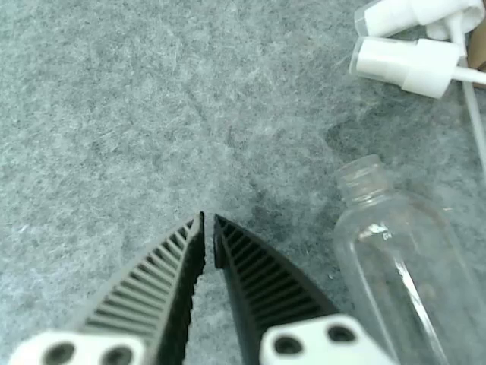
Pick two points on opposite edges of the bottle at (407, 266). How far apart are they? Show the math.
Physical size ≈ 4.9 cm
Edges: (351, 292), (458, 245)
Apparent size = sqrt((458 - 351)^2 + (292 - 245)^2) = 117 px
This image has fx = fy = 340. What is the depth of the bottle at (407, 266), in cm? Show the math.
Depth = focal length * physical size / apparent size = 340 * 4.9 / 117 = 14.2 cm
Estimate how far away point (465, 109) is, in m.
0.158
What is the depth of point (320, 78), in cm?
16.7
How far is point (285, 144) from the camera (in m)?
0.163
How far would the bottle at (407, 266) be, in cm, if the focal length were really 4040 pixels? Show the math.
Depth = focal length * physical size / apparent size = 4040 * 4.9 / 117 = 169.2 cm
